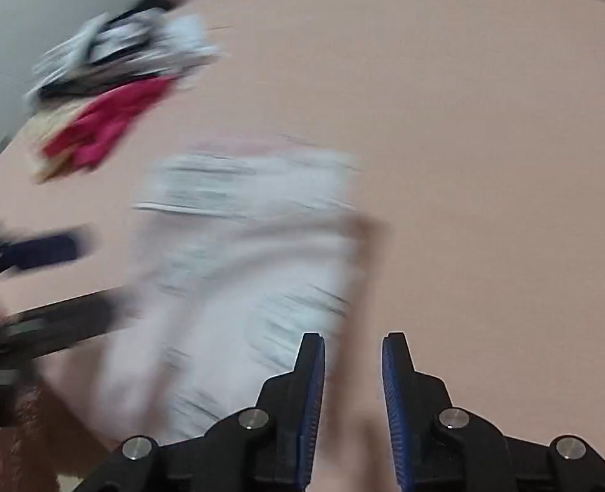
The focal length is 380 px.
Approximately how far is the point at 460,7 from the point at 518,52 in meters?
0.182

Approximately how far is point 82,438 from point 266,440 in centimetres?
20.4

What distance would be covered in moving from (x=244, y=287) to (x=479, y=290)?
0.408ft

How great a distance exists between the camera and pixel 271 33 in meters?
0.548

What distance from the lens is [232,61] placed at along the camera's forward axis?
0.508m

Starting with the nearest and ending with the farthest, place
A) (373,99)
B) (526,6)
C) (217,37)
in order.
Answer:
(373,99) < (526,6) < (217,37)

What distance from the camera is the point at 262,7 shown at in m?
0.694

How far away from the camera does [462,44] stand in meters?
0.361

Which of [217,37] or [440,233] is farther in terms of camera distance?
[217,37]

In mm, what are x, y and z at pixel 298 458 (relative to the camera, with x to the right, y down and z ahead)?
(-2, 43, 71)

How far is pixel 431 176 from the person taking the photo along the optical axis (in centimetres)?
24.6

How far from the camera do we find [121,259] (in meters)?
0.295

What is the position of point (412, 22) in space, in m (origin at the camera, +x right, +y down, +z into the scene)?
(0.137, -0.297, 0.434)

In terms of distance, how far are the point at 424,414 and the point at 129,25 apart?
61.5 centimetres

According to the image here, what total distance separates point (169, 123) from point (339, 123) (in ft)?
0.743

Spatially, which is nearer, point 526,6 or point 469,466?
point 469,466

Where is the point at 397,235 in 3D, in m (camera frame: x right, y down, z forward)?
(0.056, -0.006, 0.224)

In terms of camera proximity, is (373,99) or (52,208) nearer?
(373,99)

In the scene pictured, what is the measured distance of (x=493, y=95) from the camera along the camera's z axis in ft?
0.934

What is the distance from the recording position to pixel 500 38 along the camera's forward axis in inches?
13.83

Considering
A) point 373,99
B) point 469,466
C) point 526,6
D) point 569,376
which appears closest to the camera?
point 469,466

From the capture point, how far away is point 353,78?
1.198ft

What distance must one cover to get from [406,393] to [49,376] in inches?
11.09
